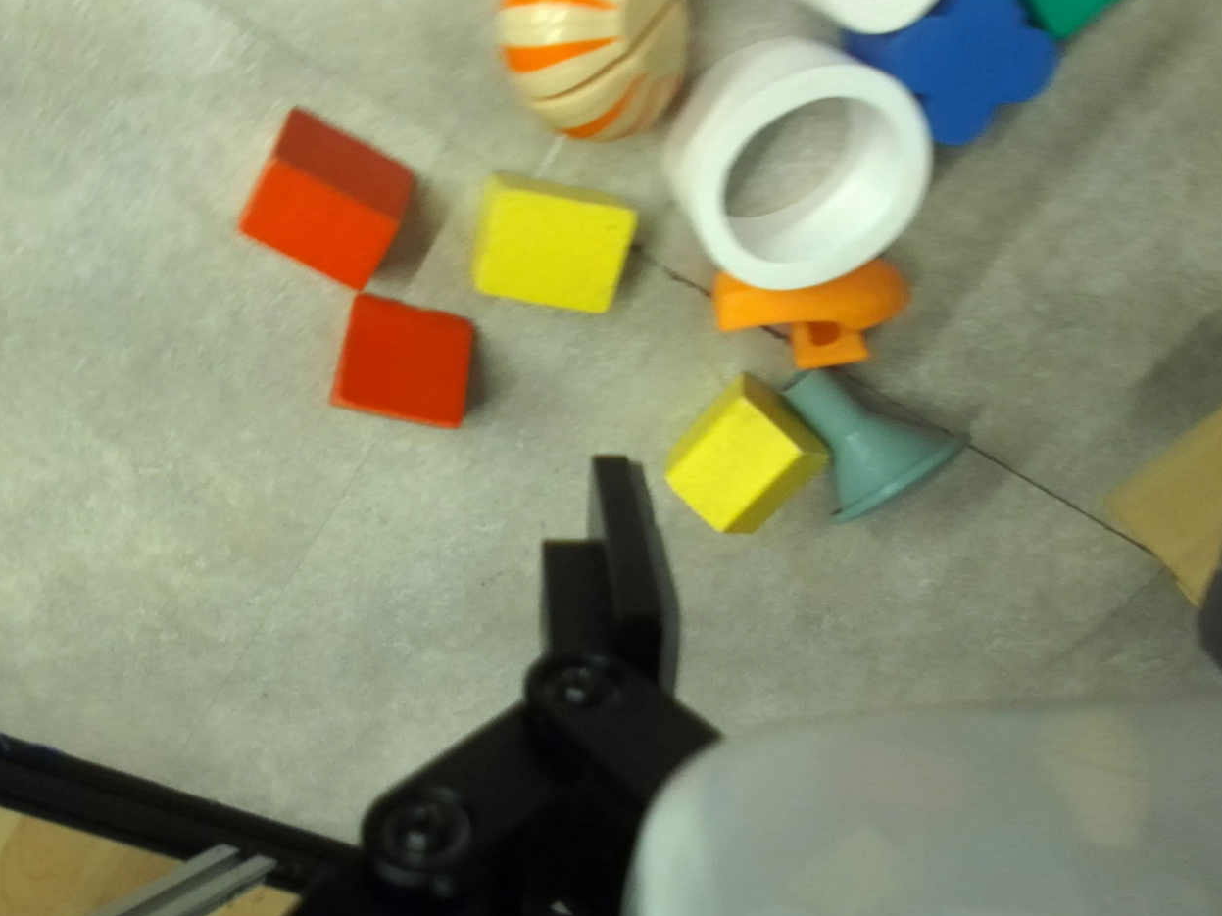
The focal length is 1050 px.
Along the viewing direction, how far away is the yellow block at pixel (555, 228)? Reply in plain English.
Depth: 30 centimeters.
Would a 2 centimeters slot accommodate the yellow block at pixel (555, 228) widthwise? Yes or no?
no
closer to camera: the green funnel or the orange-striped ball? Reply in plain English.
The orange-striped ball is closer.
